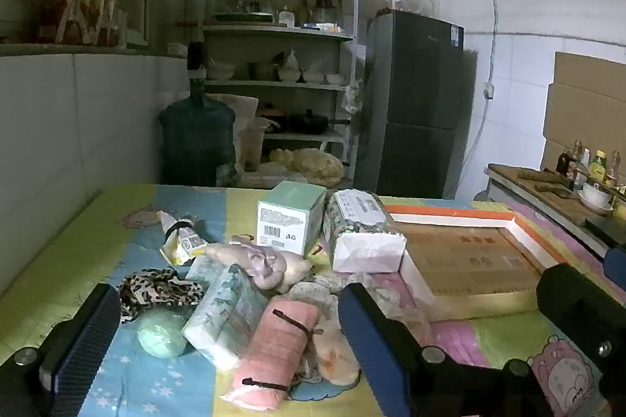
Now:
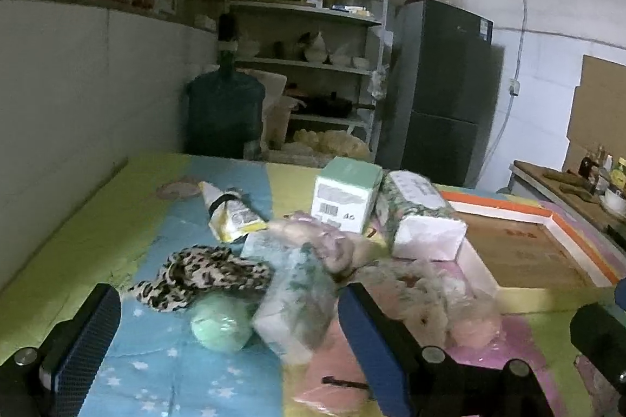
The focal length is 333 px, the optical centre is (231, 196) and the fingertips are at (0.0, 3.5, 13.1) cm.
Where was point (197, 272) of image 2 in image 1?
[138, 291]
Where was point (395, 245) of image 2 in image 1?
[335, 261]
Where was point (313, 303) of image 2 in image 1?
[237, 315]
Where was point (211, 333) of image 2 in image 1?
[149, 342]
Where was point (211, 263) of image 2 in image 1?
[150, 284]
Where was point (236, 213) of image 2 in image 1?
[185, 239]
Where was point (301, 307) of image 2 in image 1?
[224, 319]
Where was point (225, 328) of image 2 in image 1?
[160, 337]
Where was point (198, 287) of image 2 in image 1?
[140, 304]
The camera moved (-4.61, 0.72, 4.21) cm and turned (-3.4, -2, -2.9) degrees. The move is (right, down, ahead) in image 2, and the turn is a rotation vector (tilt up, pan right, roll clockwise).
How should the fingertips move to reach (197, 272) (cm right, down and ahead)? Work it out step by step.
In image 1: (138, 291)
Lens distortion: too large to triangulate
Depth ≈ 21.7 cm
Right of the camera = (x - centre x) * depth / focal length = (197 - 231) * 21.7 / 333 = -2.2 cm
Down from the camera = (y - centre y) * depth / focal length = (272 - 196) * 21.7 / 333 = 5.0 cm
From the fingertips = (right, down, depth) - fingertips = (-2.2, 5.0, 21.7) - (0.0, 3.5, 13.1) = (-2.2, 1.5, 8.6) cm
Between the fingers? no
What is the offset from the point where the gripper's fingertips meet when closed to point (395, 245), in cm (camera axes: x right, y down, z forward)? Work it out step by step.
In image 1: (335, 261)
Lens distortion: too large to triangulate
Depth ≈ 32.0 cm
Right of the camera ≈ 17.4 cm
Down from the camera ≈ 5.2 cm
From the fingertips = (right, down, depth) - fingertips = (17.4, 5.2, 32.0) - (0.0, 3.5, 13.1) = (17.4, 1.7, 18.9) cm
Between the fingers? no
